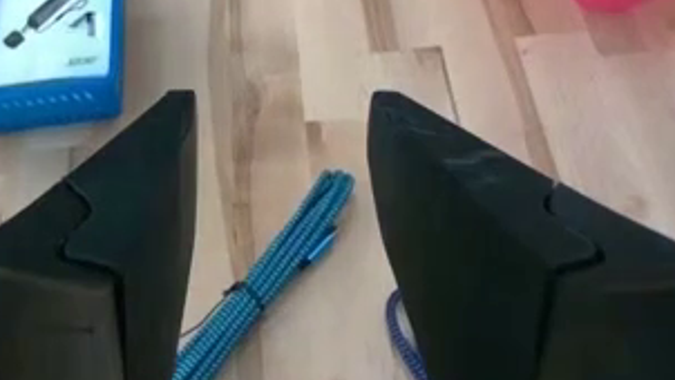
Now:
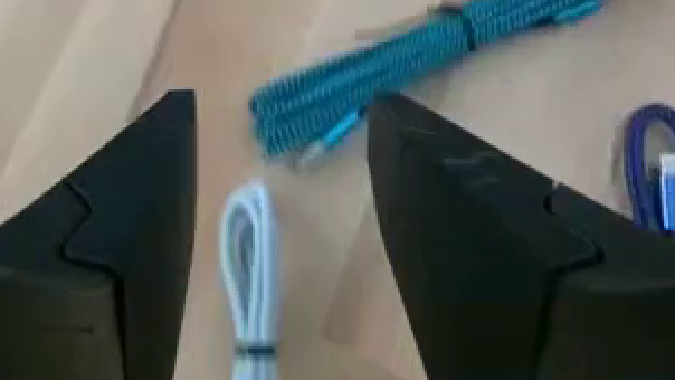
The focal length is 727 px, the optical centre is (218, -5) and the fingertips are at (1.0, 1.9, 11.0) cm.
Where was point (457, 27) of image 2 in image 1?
[245, 297]
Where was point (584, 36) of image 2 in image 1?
[331, 266]
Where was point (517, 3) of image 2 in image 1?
[279, 259]
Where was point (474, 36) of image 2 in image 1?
[260, 298]
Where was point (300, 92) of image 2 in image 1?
out of view
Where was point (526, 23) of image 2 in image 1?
[290, 270]
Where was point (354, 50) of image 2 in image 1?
[185, 343]
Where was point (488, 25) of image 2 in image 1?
[265, 285]
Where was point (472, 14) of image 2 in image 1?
[252, 282]
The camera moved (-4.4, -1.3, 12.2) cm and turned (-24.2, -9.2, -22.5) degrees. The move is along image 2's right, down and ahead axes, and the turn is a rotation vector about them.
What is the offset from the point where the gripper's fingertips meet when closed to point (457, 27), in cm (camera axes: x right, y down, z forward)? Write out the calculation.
In image 1: (245, 297)
Lens distortion: small
Without the rotation = (245, 297) rotated by (24.2, 9.2, 22.5) degrees = (303, -7)
Parallax in x = 303 − 457 = -154 px
Pixels from centre = 303 − 218 = 85 px
Depth = (focal length × move right − pixels from centre × move ahead) / parallax = (727 × (-4.4) − 85 × 12.2) / (-154) = (-3198.8 − 1037) / (-154) = -4235.8 / (-154) = 27.5 cm
Right of the camera = (x − centre x) × depth / focal length = (457 − 218) × 27.5 / 727 = 9.0 cm
Down from the camera = (y − centre y) × depth / focal length = (27 − (-5)) × 27.5 / 727 = 1.2 cm
Offset = (right, down, depth) − fingertips = (9.0, 1.2, 27.5) − (1.0, 1.9, 11.0) = (8.0, -0.7, 16.5) cm
If I closed now, would that point be between the fingertips? no
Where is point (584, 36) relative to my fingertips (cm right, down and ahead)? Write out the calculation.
In image 1: (331, 266)
Lens distortion: small
Without the rotation = (331, 266) rotated by (24.2, 9.2, 22.5) degrees = (390, 1)
Parallax in x = 390 − 584 = -194 px
Pixels from centre = 390 − 218 = 172 px
Depth = (focal length × move right − pixels from centre × move ahead) / parallax = (727 × (-4.4) − 172 × 12.2) / (-194) = (-3198.8 − 2098.4) / (-194) = -5297.2 / (-194) = 27.3 cm
Right of the camera = (x − centre x) × depth / focal length = (584 − 218) × 27.3 / 727 = 13.7 cm
Down from the camera = (y − centre y) × depth / focal length = (36 − (-5)) × 27.3 / 727 = 1.5 cm
Offset = (right, down, depth) − fingertips = (13.7, 1.5, 27.3) − (1.0, 1.9, 11.0) = (12.7, -0.4, 16.3) cm
If I closed now, would that point be between the fingertips? no
